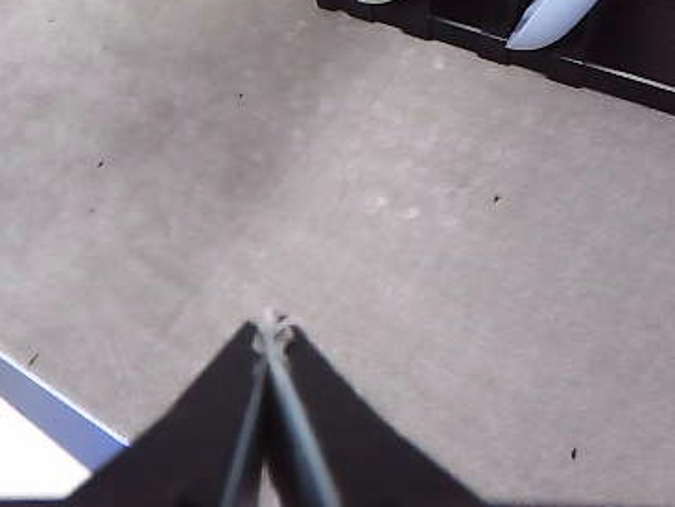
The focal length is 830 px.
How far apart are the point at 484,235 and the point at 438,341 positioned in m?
0.078

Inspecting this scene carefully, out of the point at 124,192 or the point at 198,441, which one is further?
the point at 124,192

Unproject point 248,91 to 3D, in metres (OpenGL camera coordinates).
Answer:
(-0.069, 0.126, -0.632)

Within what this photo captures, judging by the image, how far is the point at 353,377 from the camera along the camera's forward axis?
0.515 meters

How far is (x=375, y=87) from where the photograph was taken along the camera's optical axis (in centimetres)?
61.1

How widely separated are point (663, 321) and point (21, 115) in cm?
50.1

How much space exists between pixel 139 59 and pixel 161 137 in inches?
3.45

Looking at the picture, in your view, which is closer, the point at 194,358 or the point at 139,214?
the point at 194,358

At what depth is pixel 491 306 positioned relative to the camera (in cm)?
51.8

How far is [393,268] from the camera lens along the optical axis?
0.542 meters

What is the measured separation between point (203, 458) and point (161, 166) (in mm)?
546

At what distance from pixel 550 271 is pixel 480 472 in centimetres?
12.8

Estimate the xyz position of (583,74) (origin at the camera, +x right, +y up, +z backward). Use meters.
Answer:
(0.165, 0.121, -0.566)

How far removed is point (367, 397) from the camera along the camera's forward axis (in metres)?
0.508

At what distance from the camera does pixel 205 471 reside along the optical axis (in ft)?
0.282

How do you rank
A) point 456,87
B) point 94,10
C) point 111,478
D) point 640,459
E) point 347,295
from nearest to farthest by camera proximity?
point 111,478 → point 640,459 → point 347,295 → point 456,87 → point 94,10

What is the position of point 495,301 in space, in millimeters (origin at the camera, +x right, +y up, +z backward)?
(95, -29, -520)

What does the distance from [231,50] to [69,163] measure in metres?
0.157

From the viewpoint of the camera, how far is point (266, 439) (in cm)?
12.0

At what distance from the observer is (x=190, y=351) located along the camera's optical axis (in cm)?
54.3

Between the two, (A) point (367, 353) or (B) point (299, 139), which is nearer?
(A) point (367, 353)

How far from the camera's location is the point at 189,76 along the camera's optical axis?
65.1 centimetres

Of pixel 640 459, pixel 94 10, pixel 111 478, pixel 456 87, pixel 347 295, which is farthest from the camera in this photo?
pixel 94 10
